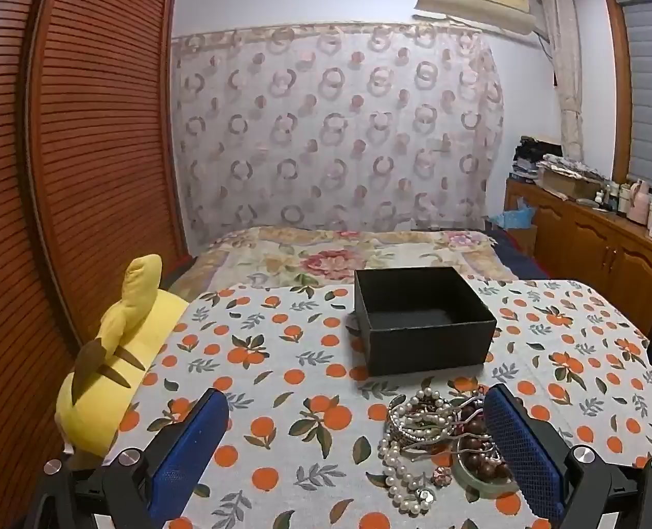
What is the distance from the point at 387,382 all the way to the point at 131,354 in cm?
46.0

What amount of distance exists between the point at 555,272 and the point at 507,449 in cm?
195.4

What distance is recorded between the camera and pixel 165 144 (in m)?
1.099

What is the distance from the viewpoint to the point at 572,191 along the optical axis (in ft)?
4.529

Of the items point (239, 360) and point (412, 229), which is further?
point (412, 229)

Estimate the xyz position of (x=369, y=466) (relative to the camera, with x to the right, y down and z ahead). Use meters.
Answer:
(0.030, 0.151, 0.201)

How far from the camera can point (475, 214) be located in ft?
7.103

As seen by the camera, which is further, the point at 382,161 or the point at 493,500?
the point at 382,161

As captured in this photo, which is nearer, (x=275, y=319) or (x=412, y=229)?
(x=275, y=319)

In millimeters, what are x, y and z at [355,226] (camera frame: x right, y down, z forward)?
(205, -276, 2253)

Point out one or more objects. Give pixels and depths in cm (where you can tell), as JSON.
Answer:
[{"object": "orange-print tablecloth", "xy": [275, 341], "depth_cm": 35.2}, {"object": "pearl strand", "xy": [401, 475]}, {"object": "pale green bangle", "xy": [481, 483]}, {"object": "floral cover", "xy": [347, 254], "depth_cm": 132.1}, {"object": "yellow plush toy", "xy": [115, 352], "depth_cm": 45.6}, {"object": "slatted wooden wardrobe", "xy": [74, 156]}]

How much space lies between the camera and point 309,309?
1.356 ft

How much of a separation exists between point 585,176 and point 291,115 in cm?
186.7

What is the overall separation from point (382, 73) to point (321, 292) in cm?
195.4

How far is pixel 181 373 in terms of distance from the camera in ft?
0.996

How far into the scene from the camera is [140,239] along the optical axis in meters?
0.971

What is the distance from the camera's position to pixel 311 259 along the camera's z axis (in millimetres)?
1302

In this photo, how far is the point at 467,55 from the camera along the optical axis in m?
1.722
